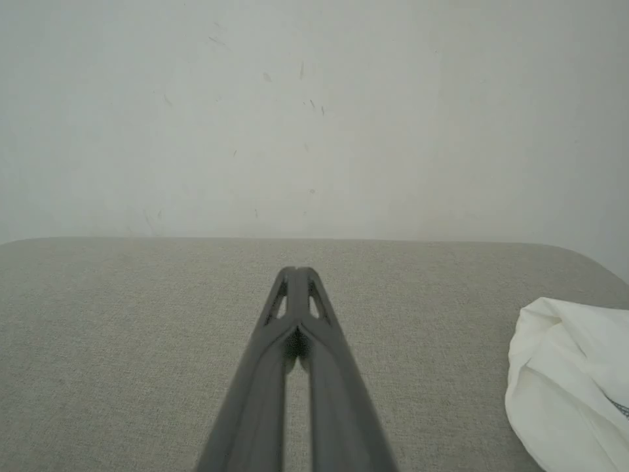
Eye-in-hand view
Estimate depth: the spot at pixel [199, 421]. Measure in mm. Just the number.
233
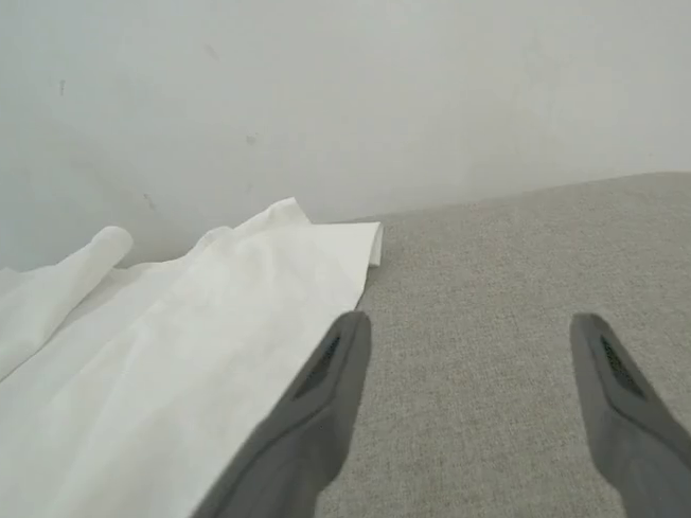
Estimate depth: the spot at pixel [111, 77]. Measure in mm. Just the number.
549
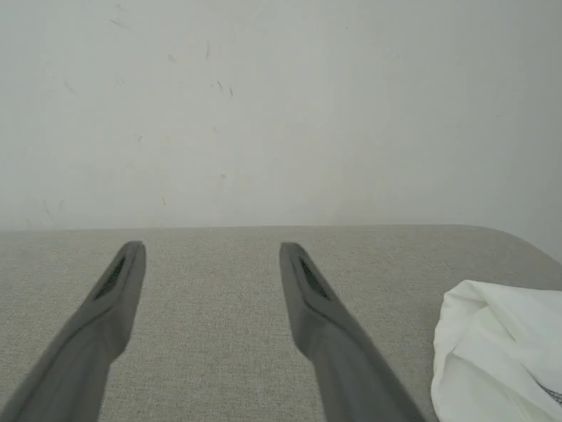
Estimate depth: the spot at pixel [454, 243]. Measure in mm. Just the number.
487
